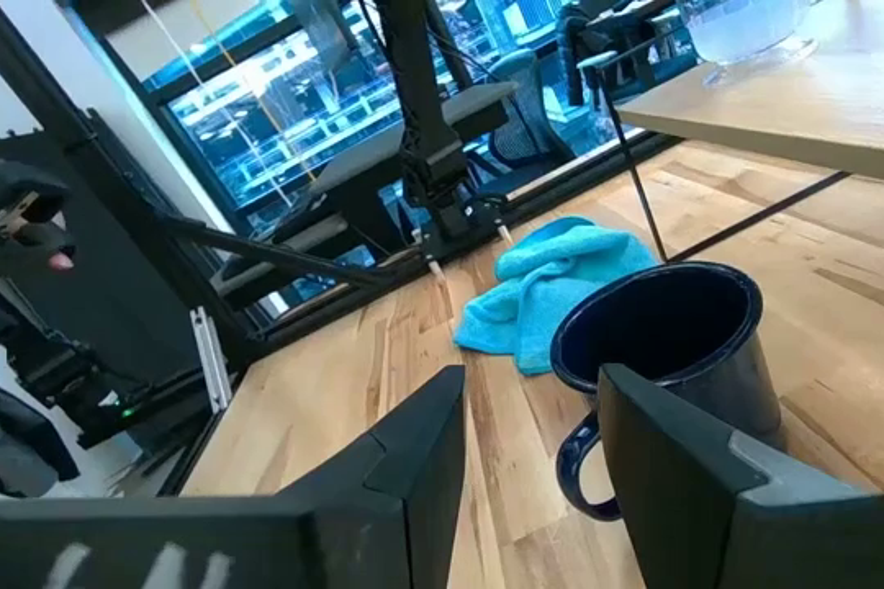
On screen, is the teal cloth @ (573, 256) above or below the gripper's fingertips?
above
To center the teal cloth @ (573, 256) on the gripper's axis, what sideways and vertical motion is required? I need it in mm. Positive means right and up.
[72, -90]
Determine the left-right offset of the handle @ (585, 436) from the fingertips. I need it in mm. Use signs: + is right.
34
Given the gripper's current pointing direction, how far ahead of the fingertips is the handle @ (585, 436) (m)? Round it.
0.11
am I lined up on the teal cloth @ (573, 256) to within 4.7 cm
no
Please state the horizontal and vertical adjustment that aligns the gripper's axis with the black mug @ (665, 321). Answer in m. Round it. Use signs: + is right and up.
[0.09, -0.06]
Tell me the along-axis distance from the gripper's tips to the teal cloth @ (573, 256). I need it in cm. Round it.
40
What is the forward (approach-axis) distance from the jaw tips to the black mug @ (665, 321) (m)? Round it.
0.18
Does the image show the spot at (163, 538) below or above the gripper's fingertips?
below
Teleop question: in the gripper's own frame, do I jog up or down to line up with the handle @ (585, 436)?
down
